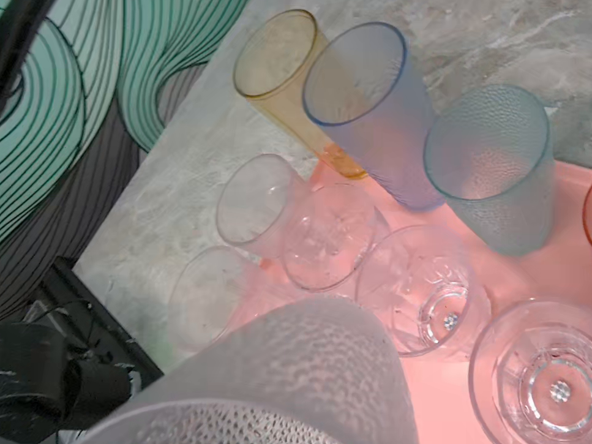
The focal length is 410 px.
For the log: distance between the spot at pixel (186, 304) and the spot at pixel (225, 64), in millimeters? 359 millimeters.
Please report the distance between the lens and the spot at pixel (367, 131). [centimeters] 28.1 centimeters.
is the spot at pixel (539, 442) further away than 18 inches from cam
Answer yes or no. No.
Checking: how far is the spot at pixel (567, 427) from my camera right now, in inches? 9.2 inches.
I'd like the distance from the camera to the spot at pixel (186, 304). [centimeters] 52.8 centimeters.
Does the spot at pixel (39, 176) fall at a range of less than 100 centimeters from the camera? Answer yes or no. Yes.
